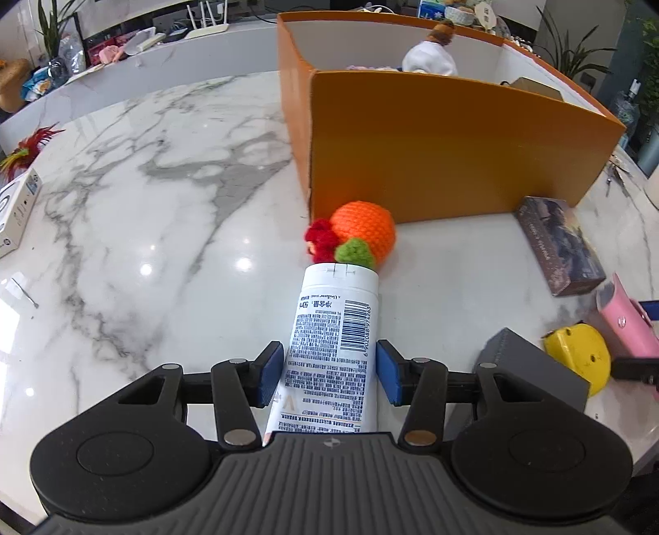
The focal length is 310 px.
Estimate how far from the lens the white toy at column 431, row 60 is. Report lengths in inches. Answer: The white toy at column 431, row 60 appears at a camera distance of 7.6 inches.
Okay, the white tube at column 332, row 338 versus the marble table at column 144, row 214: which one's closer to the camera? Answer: The white tube at column 332, row 338 and the marble table at column 144, row 214 differ in depth, and the closer of them is the white tube.
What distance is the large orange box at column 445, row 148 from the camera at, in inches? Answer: From the viewpoint of this photo, the large orange box at column 445, row 148 is 6.4 inches away.
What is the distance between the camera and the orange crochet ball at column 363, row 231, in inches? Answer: The range from the camera to the orange crochet ball at column 363, row 231 is 6.6 inches.
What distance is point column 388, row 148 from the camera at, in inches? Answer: The depth of point column 388, row 148 is 6.2 inches.
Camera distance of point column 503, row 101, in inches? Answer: Along the camera's viewing axis, point column 503, row 101 is 5.4 inches out.
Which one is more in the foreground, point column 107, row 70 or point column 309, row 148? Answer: Looking at point column 107, row 70 and point column 309, row 148, what sits nearer the lens is point column 309, row 148.
